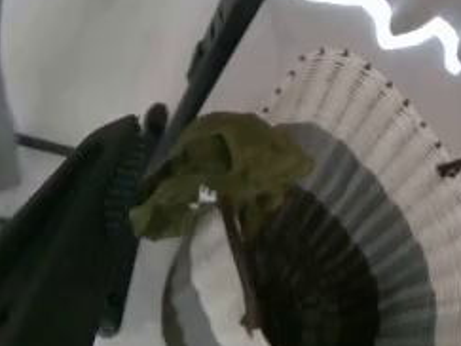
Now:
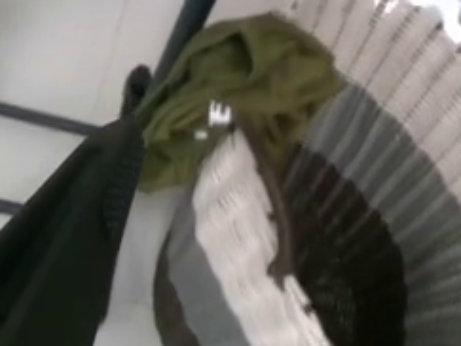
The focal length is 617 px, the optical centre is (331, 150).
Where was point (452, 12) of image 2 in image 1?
[452, 46]
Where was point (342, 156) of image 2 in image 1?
[329, 196]
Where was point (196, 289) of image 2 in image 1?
[192, 318]
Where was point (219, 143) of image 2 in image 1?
[208, 211]
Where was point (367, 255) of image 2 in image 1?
[349, 282]
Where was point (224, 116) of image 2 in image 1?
[211, 197]
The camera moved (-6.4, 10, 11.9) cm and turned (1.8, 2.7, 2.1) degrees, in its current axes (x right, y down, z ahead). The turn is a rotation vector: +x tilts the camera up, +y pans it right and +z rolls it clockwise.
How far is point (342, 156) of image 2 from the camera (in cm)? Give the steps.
Match in image 1: (329, 196)
Lens distortion: small
With the camera's turn undone = (329, 196) rotated by (-1.8, -2.7, -2.1) degrees = (302, 216)
Shift in y = 216 - 156 = 60 px
Pixels from centre = 216 - 150 = 66 px
Depth = (focal length * move down - pixels from centre * move ahead) / shift = (617 * 10 - 66 * 11.9) / 60 = (6170 - 785.4) / 60 = 5384.6 / 60 = 89.7 cm
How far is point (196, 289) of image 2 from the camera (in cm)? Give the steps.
Match in image 1: (192, 318)
Lens distortion: small
With the camera's turn undone = (192, 318) rotated by (-1.8, -2.7, -2.1) degrees = (166, 347)
Shift in y = 347 - 289 = 58 px
Pixels from centre = 347 - 150 = 197 px
Depth = (focal length * move down - pixels from centre * move ahead) / shift = (617 * 10 - 197 * 11.9) / 58 = (6170 - 2344.3) / 58 = 3825.7 / 58 = 66.0 cm
